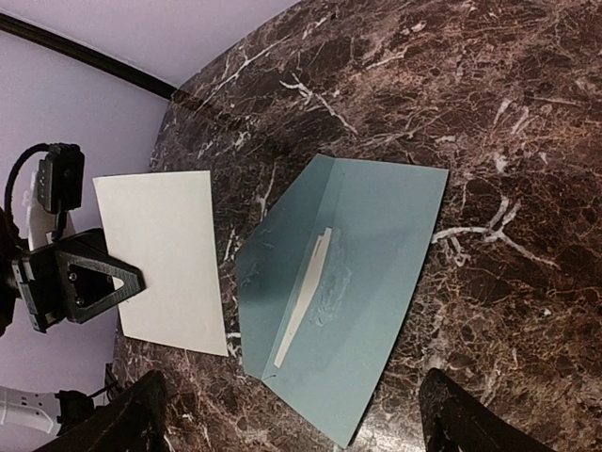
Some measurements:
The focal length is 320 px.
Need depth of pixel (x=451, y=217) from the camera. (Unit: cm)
That's 19.9 cm.

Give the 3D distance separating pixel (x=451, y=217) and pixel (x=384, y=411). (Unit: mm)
143 mm or so.

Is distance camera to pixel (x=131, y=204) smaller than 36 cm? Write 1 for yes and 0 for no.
1

